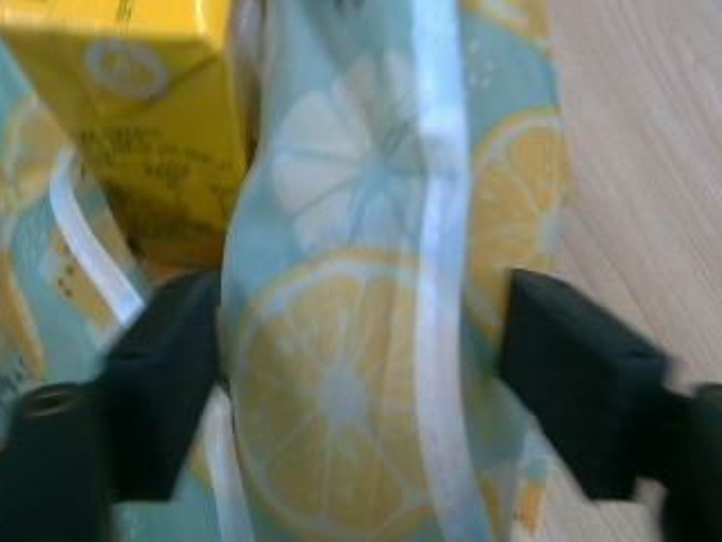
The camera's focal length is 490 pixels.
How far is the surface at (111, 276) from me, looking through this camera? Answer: 3.7 in.
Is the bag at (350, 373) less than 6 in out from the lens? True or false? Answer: True.
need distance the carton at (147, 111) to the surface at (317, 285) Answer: 2.1 in.
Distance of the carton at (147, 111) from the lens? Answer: 3.8 in.
